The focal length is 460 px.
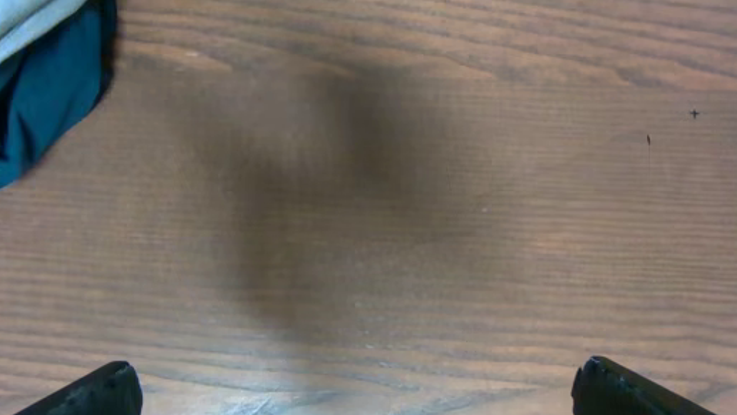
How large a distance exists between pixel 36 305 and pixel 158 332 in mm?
65

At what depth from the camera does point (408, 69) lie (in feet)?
0.928

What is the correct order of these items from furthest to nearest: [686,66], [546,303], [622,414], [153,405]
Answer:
[686,66], [546,303], [153,405], [622,414]

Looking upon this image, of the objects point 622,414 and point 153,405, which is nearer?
point 622,414

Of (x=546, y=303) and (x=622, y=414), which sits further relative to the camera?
(x=546, y=303)

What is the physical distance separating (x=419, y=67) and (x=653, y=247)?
17.3cm

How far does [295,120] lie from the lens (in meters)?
0.269

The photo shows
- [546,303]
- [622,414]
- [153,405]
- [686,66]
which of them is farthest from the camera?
[686,66]

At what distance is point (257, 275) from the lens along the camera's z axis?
246 mm

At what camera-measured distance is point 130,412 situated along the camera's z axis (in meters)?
0.090

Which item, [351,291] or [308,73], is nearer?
[351,291]

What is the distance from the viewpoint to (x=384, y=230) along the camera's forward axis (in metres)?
0.259

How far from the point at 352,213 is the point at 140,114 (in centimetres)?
13.3

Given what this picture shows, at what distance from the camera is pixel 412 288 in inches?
9.94

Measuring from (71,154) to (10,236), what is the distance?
0.174 ft

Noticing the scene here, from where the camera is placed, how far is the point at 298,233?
25.4cm

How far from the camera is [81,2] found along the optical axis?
23.6 centimetres

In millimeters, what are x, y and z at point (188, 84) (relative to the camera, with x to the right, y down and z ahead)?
(-104, -71, 268)

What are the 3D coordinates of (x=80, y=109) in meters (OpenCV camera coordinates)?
(-0.159, -0.054, 0.252)

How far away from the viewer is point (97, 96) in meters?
0.261

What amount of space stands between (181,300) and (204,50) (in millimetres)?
146

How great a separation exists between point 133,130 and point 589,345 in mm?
281

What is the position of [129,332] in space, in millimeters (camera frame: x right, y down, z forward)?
(-124, 65, 233)
